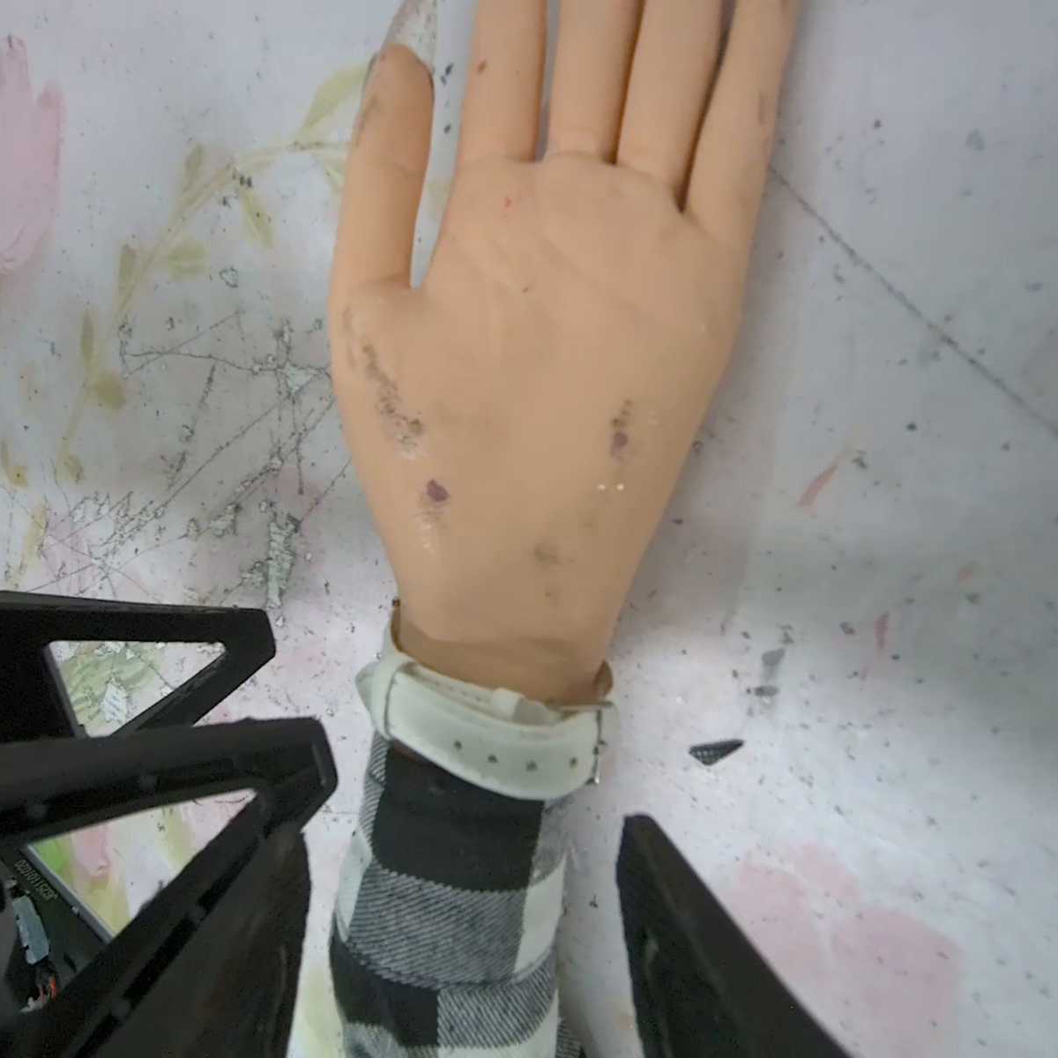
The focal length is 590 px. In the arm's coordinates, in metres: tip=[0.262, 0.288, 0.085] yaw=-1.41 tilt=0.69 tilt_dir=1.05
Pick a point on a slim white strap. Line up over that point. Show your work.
Slim white strap: pixel (520, 747)
Going straight down, the gripper lands at: (522, 796)
Error right in the image ≈ -0.001 m
Error up in the image ≈ 0.009 m
Image right, in the arm's axes = (cos(yaw), sin(yaw)) = (cos(-1.41), sin(-1.41)) = (0.160, -0.987)
Image up, in the arm's axes = (-sin(yaw), cos(yaw)) = (0.987, 0.160)
Move = error right * image right + error up * image up = -0.001 * (0.160, -0.987) + 0.009 * (0.987, 0.160) = (0.009, 0.002) m
Goal = tip + move = (0.262, 0.288) + (0.009, 0.002) = (0.271, 0.290) m
Distance to move = sqrt(0.009^2 + 0.002^2) = 0.009 m
Lined up before the move (within 0.02 m)? 0.009 < 0.02, so yes
